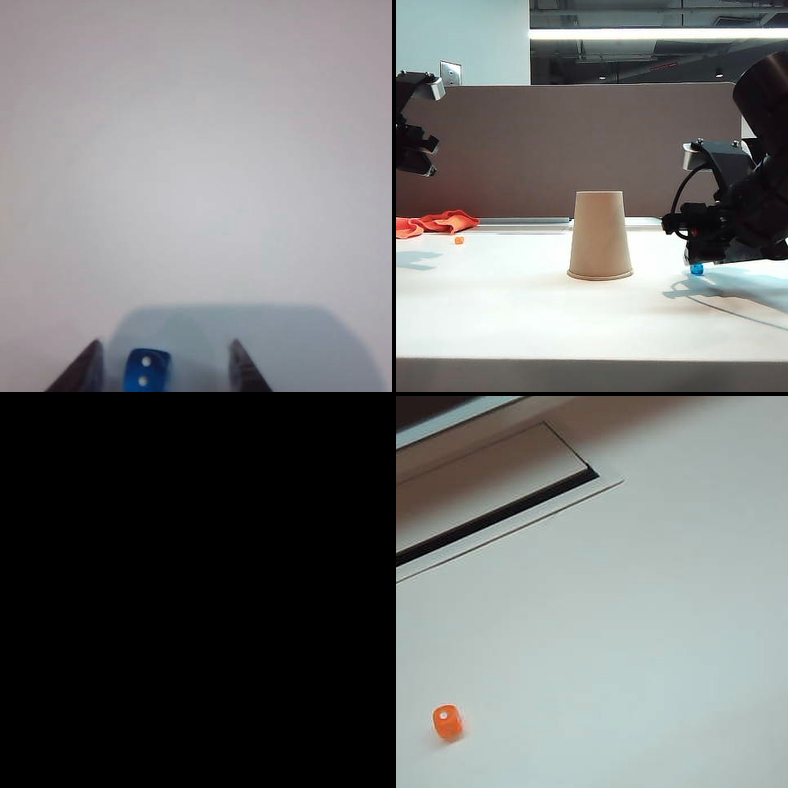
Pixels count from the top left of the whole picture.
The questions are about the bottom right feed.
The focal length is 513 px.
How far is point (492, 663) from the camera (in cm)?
28.2
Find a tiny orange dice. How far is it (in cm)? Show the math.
Pixel: (448, 721)
Edges: (448, 704), (448, 742)
Apparent span = 742 - 704 = 38 px
Physical span ≈ 2.0 cm
Distance = focal length · physical span / apparent span = 513 · 2.0 / 38 = 27.0 cm
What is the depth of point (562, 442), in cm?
39.5
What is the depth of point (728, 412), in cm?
37.8
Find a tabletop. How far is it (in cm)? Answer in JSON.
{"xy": [441, 540], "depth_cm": 35.2}
